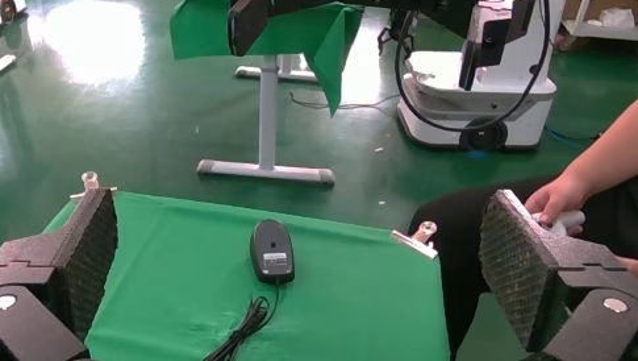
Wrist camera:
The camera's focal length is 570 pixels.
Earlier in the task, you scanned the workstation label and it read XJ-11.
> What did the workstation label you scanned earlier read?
The workstation label read XJ-11.
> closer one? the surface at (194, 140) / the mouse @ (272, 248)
the mouse @ (272, 248)
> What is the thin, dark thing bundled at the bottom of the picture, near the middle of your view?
A black cable
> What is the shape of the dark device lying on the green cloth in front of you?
A rounded, elongated oval
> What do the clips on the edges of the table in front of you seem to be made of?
The clips seem to be made of shiny metal.
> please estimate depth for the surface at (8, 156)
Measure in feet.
~8.6 feet
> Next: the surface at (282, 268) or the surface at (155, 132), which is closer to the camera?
the surface at (282, 268)
